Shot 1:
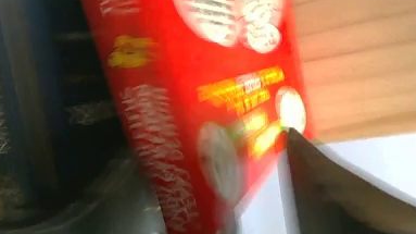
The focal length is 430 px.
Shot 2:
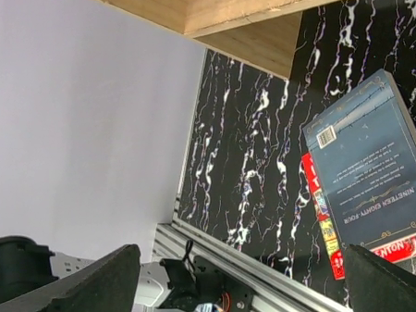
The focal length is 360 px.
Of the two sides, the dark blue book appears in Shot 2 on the right.
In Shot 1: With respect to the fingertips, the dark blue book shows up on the left side of the frame.
